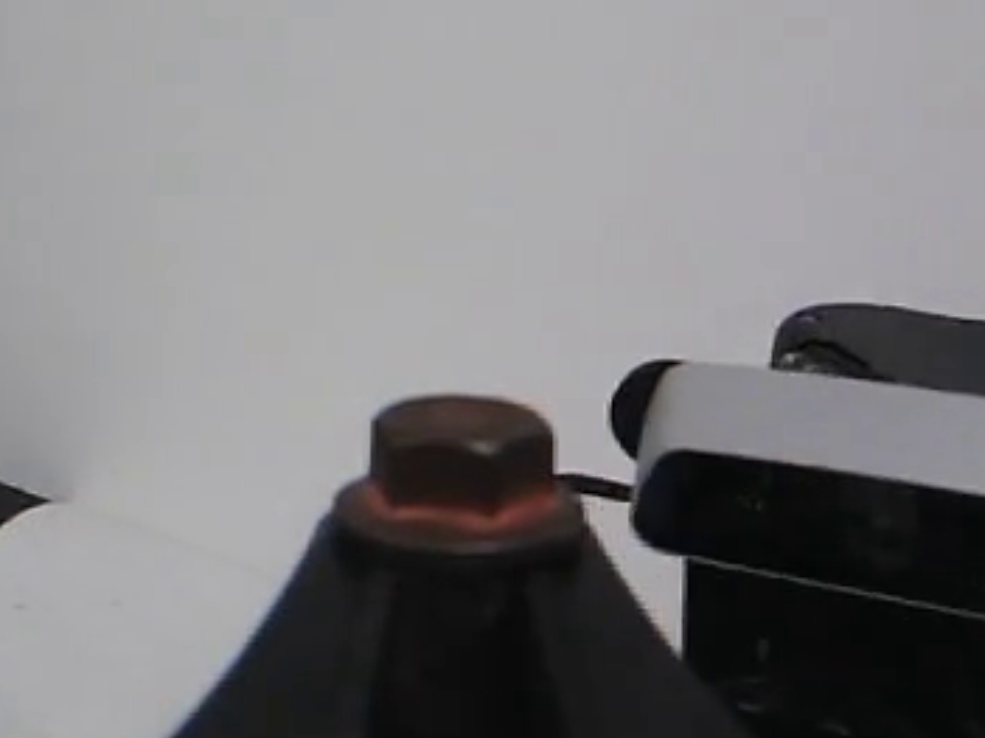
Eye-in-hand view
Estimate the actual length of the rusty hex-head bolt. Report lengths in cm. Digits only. 1.4
